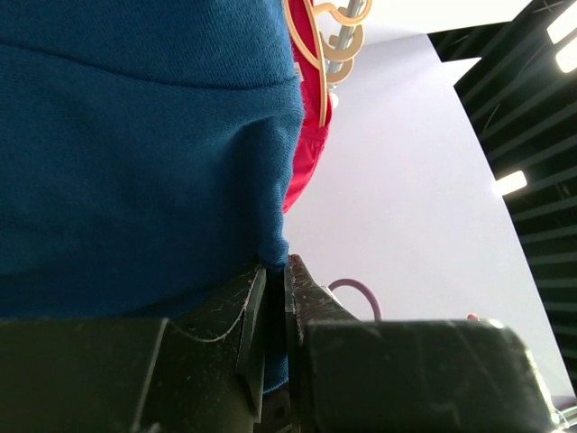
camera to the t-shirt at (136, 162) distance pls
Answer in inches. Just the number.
4.3
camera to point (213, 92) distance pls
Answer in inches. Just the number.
4.0
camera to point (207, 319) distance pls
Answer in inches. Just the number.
3.0
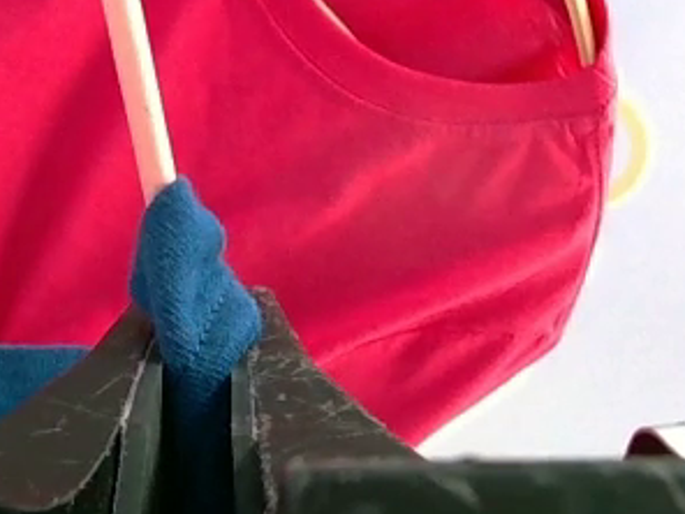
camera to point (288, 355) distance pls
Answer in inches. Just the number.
4.3
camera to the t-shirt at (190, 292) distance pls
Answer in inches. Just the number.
4.3
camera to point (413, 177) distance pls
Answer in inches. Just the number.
15.2
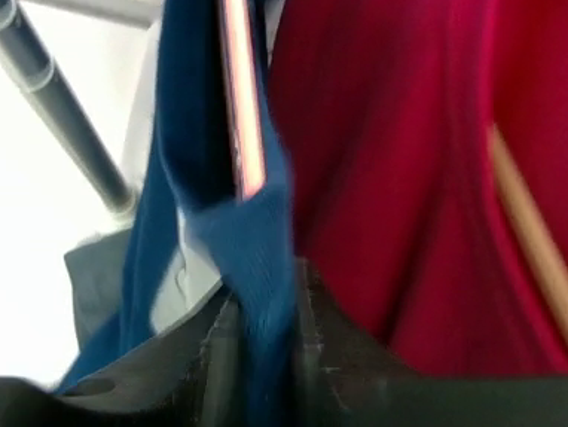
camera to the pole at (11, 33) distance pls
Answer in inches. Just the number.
9.3
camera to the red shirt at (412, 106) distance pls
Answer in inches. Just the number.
7.5
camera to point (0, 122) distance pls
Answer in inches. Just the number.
21.1
